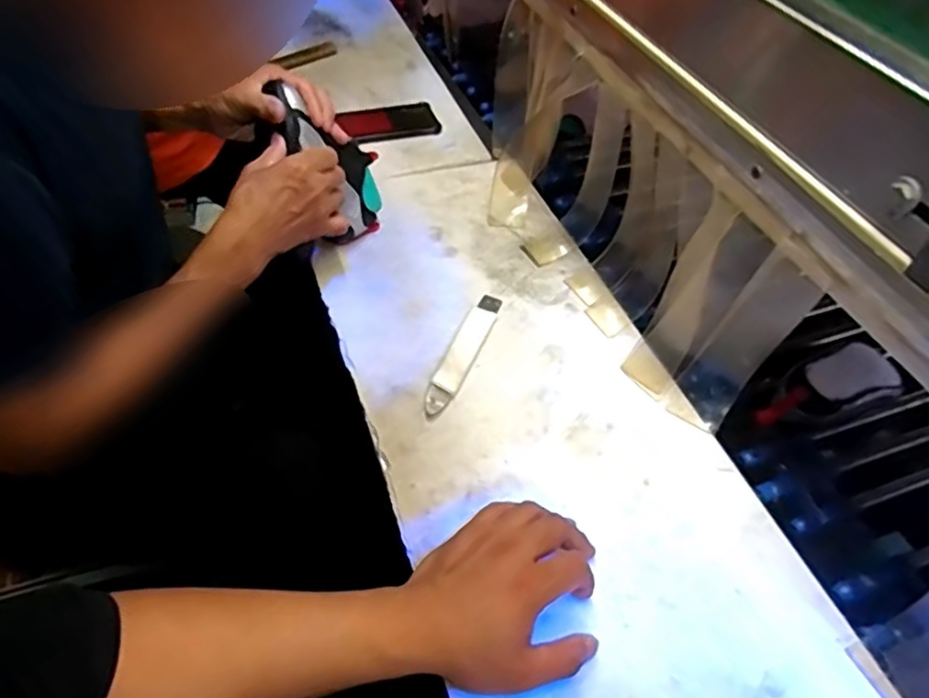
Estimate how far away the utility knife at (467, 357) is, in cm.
65.0
